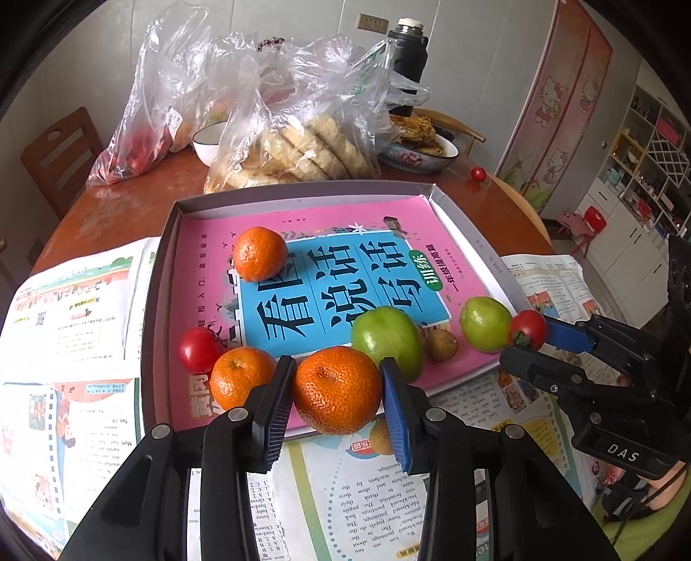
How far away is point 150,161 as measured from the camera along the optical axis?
32.0cm

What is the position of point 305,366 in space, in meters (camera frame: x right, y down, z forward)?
(-0.014, 0.029, 0.106)

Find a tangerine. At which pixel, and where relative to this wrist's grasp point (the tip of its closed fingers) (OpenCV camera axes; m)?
(337, 389), offset (-0.001, 0.001, -0.033)

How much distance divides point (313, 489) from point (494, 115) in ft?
5.479

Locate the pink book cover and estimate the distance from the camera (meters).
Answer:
(449, 263), 0.255 meters

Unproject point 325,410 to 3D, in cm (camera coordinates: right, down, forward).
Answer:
(-0.5, 4.4, 9.5)

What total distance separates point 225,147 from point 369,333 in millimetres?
241

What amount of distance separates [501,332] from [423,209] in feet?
0.593

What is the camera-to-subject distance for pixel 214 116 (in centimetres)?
31.9

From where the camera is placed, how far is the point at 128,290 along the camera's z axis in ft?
0.641

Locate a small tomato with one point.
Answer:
[198, 348]

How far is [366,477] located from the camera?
0.459ft

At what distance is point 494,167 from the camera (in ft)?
4.388

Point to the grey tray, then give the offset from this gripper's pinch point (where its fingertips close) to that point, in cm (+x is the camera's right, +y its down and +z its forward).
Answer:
(160, 276), offset (-14.0, -4.9, 4.4)

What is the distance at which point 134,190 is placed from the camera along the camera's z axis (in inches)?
11.71

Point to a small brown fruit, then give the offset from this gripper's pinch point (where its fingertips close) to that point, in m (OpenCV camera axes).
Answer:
(442, 344), offset (0.072, 0.000, 0.045)

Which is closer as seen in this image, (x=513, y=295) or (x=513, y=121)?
(x=513, y=295)

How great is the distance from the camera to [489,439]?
6.6 cm

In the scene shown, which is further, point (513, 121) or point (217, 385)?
point (513, 121)

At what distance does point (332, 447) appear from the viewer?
15.1 cm

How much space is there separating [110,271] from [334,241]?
0.243 m
